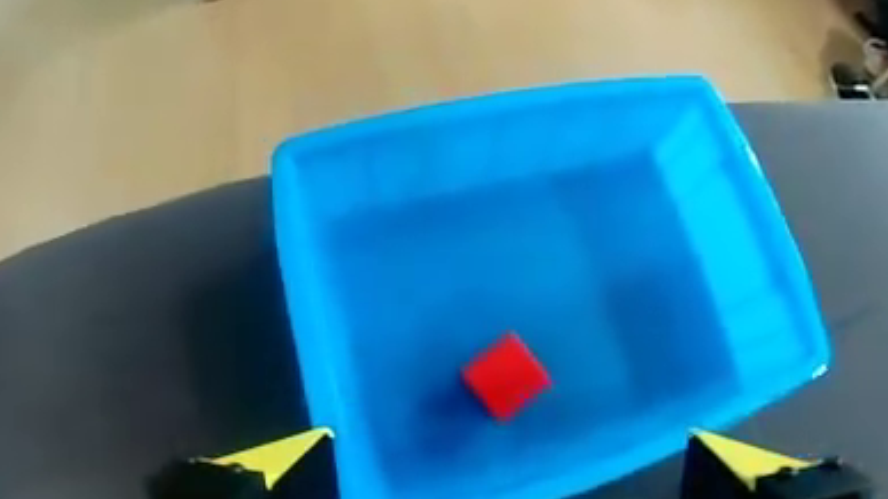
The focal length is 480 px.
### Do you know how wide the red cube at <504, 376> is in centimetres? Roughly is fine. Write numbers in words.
Three centimetres.

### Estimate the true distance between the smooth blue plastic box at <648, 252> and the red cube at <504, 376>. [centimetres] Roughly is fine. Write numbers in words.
Twelve centimetres.

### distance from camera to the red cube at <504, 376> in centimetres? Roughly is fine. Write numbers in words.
Twenty-one centimetres.

